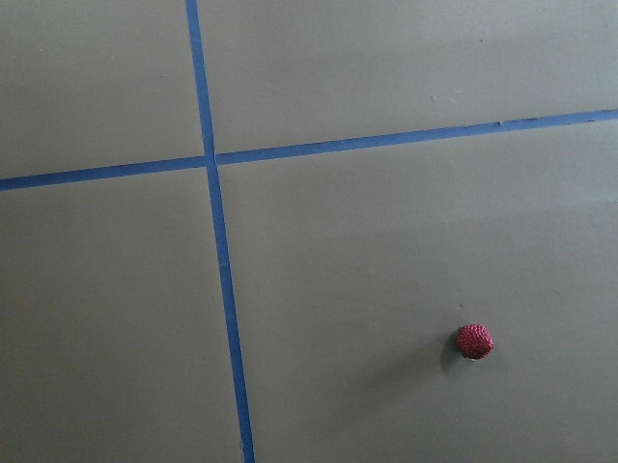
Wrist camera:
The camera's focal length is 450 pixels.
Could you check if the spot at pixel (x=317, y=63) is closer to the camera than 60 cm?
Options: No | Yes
Yes

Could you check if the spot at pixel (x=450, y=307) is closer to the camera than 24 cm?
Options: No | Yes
No

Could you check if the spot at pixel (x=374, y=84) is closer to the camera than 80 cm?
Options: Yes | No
Yes

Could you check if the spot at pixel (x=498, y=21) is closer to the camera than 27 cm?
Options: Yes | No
No

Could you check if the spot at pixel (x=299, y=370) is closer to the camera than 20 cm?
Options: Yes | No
No

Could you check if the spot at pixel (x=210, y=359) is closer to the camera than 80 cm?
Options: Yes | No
Yes

